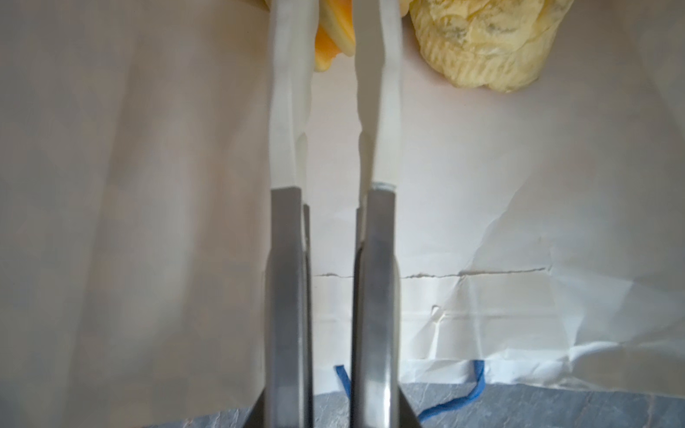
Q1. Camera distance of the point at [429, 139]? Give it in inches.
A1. 8

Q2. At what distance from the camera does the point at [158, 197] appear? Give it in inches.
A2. 7

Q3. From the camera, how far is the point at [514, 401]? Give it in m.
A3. 0.20

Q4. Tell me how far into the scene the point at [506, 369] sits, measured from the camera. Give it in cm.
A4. 20

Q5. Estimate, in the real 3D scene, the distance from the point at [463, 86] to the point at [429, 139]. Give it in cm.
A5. 4

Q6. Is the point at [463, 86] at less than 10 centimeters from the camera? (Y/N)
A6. N

